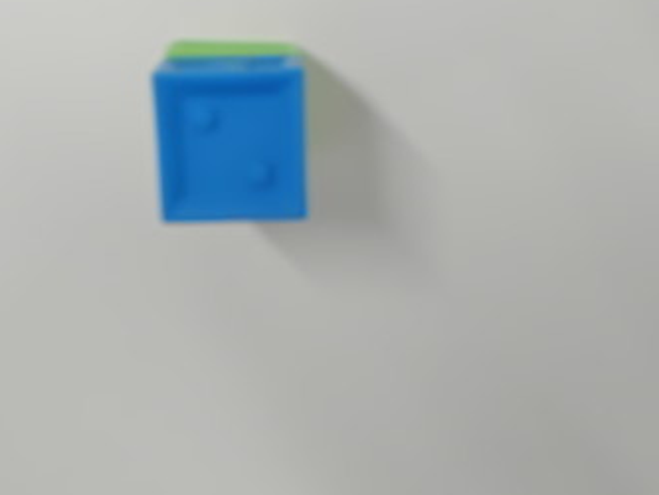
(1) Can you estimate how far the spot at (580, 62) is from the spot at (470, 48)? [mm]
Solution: 50
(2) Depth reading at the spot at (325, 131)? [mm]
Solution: 454
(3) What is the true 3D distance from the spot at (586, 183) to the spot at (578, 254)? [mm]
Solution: 34
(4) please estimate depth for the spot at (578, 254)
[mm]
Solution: 478
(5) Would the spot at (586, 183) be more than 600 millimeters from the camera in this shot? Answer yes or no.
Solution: no
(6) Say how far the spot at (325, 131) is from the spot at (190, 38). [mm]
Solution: 72
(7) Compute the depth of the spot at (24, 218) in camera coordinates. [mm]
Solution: 455
